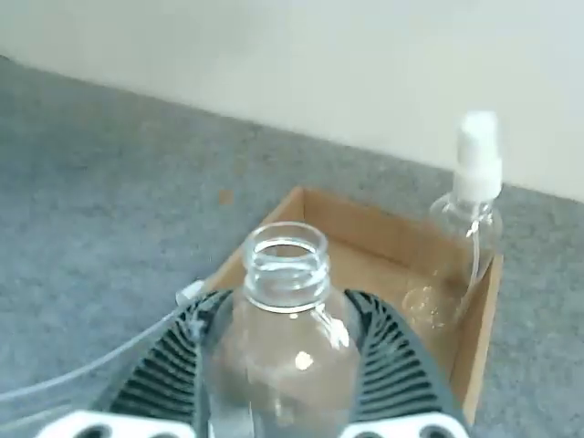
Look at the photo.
The camera sees the open bottle at (286, 310) at a depth of 0.101 m.
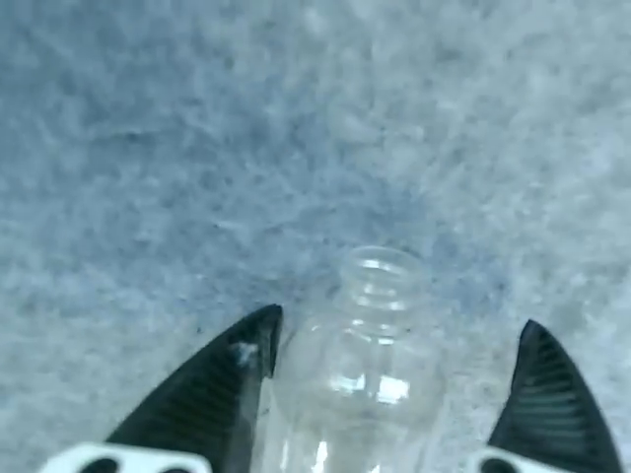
The camera sees pixel (15, 59) at a depth of 0.097 m.
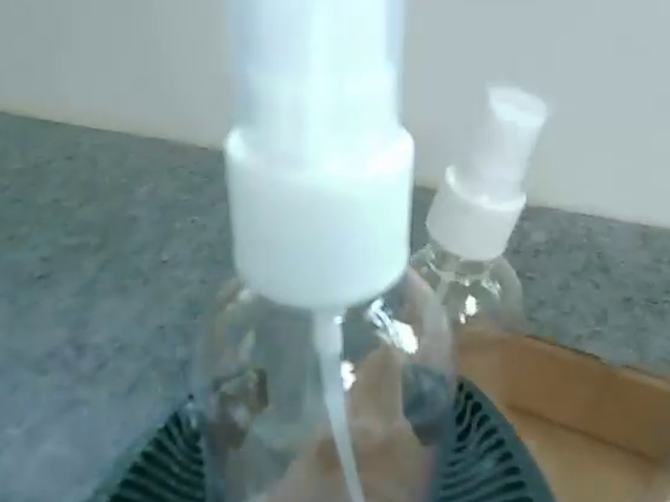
The camera sees pixel (489, 4) at a depth of 0.285 m.
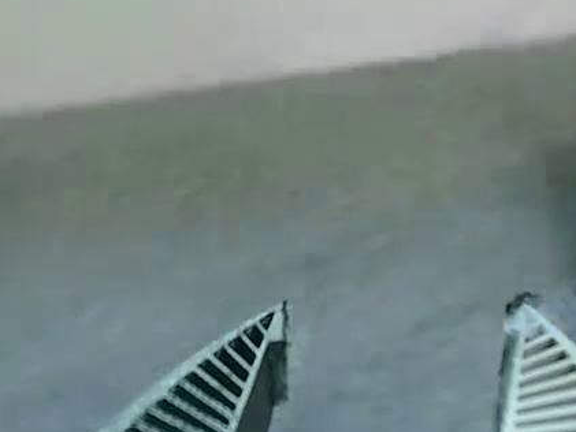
The camera sees pixel (542, 100) at a depth of 0.385 m.
